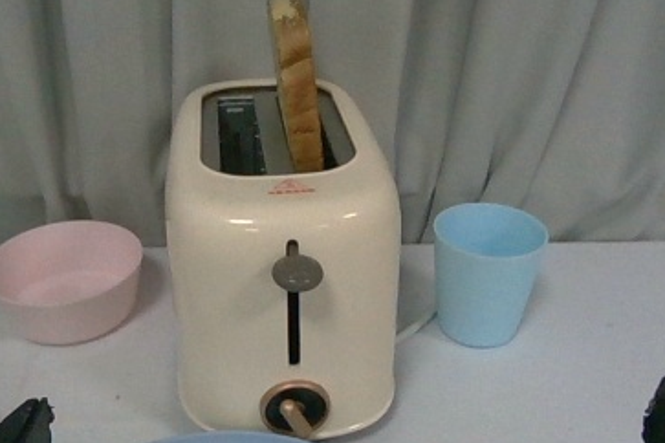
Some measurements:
Quick question: the bread slice near (286, 10) or the toaster near (283, 253), which is farther from the gripper's fingertips?
Answer: The bread slice
Which is it in the photo: is the blue cup near (486, 312) to the left or to the right of the toaster near (283, 253)?
Answer: Right
From the bread slice near (286, 10), is the blue cup near (486, 312) down or up in the frame?
Answer: Down
